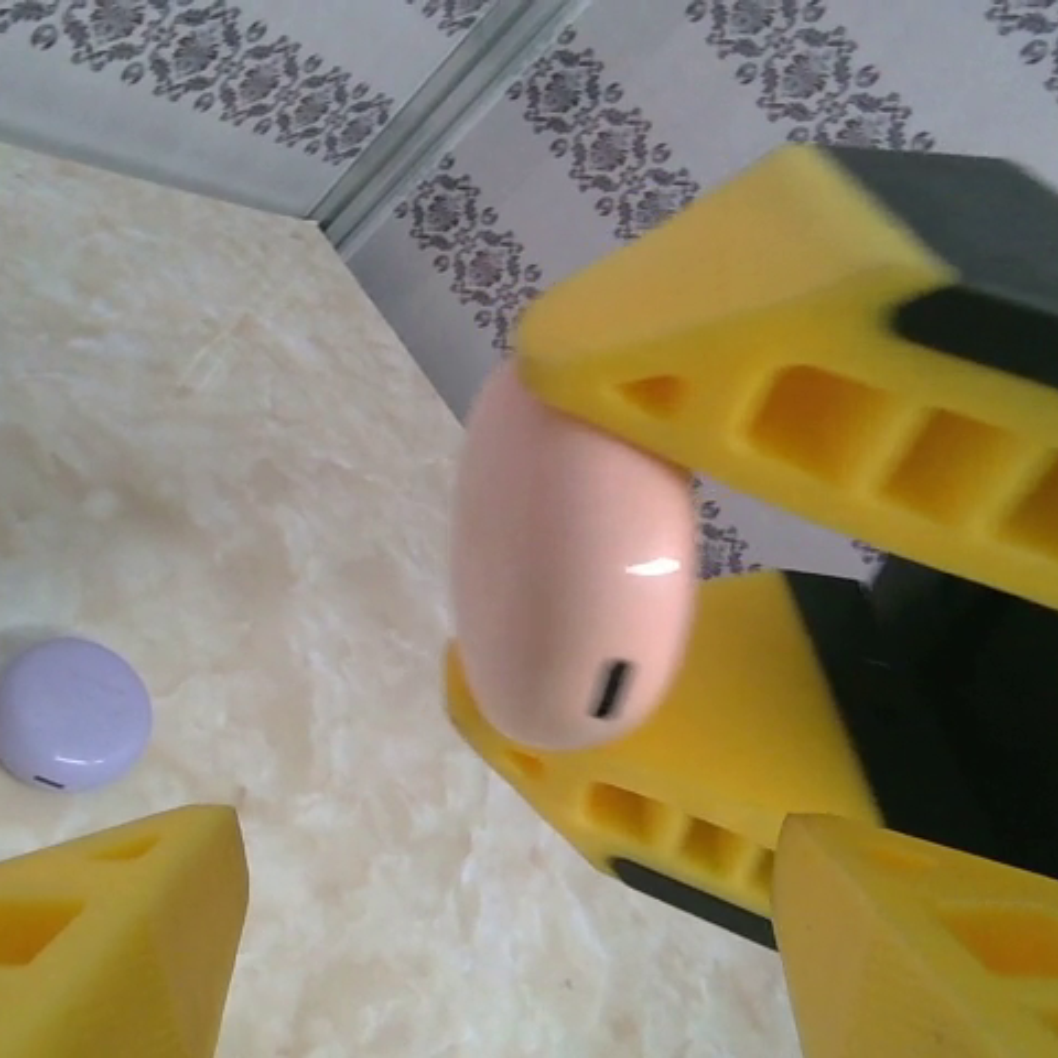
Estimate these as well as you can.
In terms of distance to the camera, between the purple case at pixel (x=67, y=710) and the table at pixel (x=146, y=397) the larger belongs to the table.
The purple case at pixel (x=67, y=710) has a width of 0.046 m.
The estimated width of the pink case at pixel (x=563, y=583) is 0.027 m.
